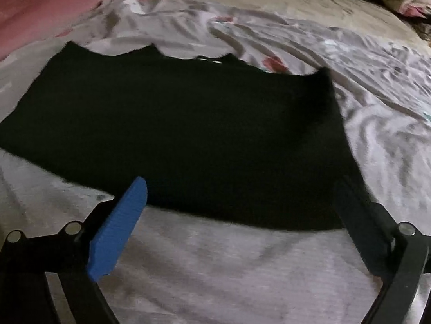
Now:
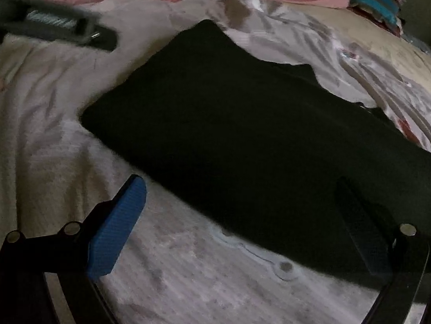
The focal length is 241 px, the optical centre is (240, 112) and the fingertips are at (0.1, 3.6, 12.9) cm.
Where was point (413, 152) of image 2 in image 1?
[262, 81]
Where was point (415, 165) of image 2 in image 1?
[264, 90]
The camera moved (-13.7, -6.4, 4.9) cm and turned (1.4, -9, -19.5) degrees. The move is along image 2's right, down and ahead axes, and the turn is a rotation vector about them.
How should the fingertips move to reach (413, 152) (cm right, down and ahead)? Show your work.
In image 1: (262, 81)
Lens distortion: too large to triangulate
Depth ≈ 25.2 cm
Right of the camera ≈ 22.7 cm
Down from the camera ≈ 5.2 cm
From the fingertips = (right, down, depth) - fingertips = (22.7, 5.2, 25.2) - (0.1, 3.6, 12.9) = (22.6, 1.6, 12.3) cm
Is that point where the fingertips would close? no
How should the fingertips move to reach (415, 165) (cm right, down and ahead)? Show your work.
In image 1: (264, 90)
Lens distortion: too large to triangulate
Depth ≈ 23.3 cm
Right of the camera ≈ 21.6 cm
Down from the camera ≈ 6.5 cm
From the fingertips = (right, down, depth) - fingertips = (21.6, 6.5, 23.3) - (0.1, 3.6, 12.9) = (21.5, 2.9, 10.4) cm
Is that point where the fingertips would close? no
